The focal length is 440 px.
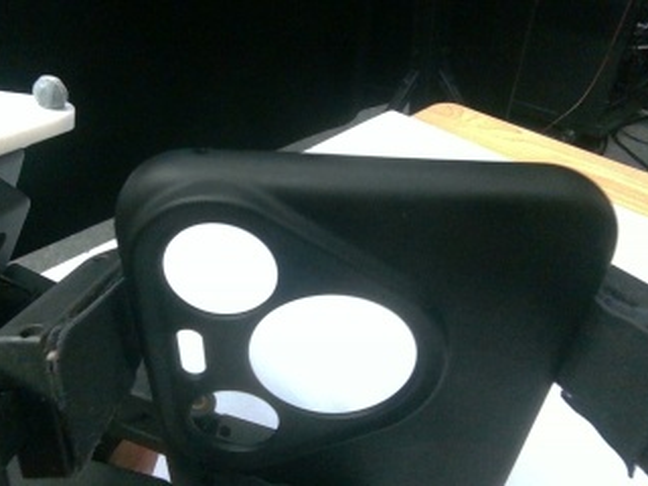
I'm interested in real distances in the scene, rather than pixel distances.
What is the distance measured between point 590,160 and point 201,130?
0.913 meters

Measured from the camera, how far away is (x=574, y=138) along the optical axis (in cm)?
152.0

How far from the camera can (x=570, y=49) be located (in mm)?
1270

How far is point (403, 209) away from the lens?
0.067m

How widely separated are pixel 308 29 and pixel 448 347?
1276 millimetres

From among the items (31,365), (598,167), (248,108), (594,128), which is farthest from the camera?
(594,128)

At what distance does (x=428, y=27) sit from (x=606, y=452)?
136.2 cm

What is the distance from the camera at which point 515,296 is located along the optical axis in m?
0.074

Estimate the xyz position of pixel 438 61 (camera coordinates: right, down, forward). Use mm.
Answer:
(361, -578, 1428)

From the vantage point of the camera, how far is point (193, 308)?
0.075 meters

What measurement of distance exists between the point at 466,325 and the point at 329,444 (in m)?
0.036

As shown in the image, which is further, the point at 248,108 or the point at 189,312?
the point at 248,108

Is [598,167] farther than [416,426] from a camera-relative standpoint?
Yes

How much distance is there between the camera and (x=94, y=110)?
92.4 centimetres

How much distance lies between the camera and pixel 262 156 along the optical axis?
69 mm

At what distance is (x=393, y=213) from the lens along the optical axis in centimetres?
6.8

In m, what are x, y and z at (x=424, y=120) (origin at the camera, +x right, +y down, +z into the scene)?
(0.124, -0.153, 0.559)

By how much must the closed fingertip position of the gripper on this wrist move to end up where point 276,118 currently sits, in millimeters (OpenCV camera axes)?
(-142, -370, 1166)

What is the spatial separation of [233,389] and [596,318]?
0.065 metres

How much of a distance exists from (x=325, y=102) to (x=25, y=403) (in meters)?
1.393

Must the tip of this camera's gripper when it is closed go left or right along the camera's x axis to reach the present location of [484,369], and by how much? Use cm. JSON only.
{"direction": "right", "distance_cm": 2.8}

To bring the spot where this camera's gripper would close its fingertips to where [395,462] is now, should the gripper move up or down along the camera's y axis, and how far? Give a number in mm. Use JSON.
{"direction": "down", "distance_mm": 38}

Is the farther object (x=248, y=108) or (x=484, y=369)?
(x=248, y=108)

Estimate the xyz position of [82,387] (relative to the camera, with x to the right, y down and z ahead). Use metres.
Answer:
(-0.038, 0.023, 0.066)

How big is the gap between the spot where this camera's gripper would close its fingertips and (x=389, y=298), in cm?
4.1

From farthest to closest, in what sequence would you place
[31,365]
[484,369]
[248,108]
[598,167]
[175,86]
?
1. [248,108]
2. [175,86]
3. [598,167]
4. [484,369]
5. [31,365]

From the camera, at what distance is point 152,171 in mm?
67
